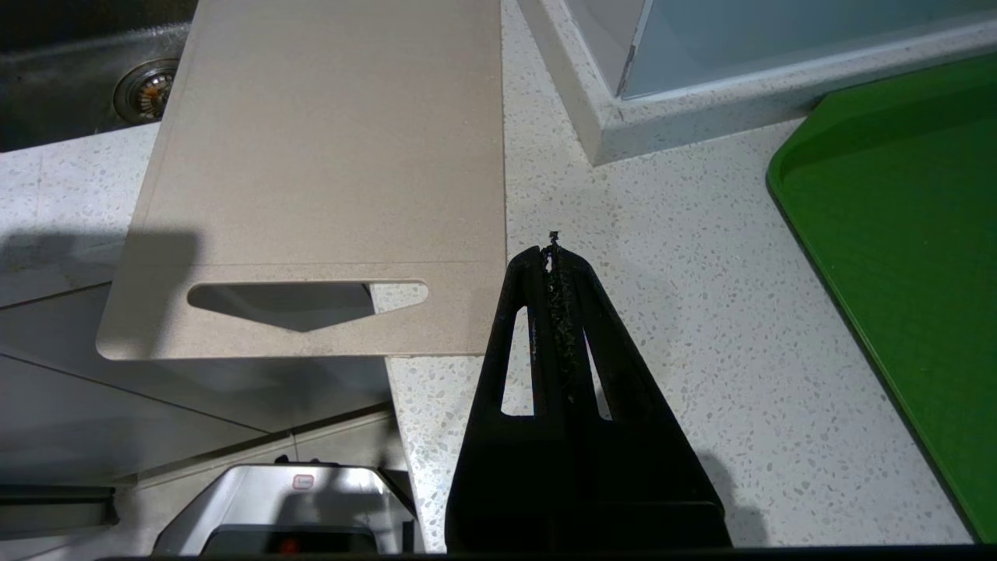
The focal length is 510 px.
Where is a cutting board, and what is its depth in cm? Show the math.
Location: (323, 176)
Edges: (145, 179), (503, 179)
Size in pixels = 503 - 145 = 358 px
True size ≈ 25.1 cm
Distance = focal length * true size / size in pixels = 510 * 25.1 / 358 = 35.8 cm
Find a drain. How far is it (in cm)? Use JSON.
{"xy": [143, 88], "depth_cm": 65.2}
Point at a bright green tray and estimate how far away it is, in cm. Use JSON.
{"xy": [884, 168], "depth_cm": 36.5}
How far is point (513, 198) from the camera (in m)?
0.348
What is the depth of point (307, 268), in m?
0.325
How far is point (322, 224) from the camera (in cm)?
33.8
